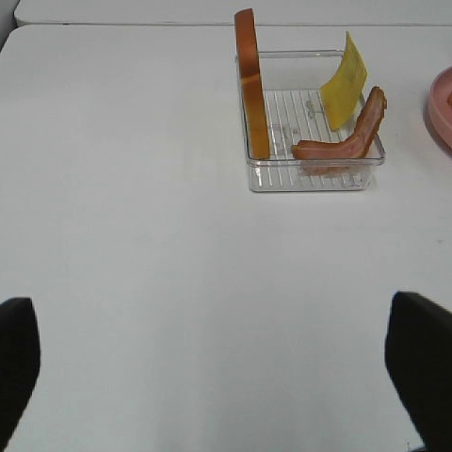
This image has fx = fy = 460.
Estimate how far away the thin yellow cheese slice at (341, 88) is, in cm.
50.1
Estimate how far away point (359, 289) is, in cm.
40.8
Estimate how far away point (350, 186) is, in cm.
48.2
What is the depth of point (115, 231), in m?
0.446
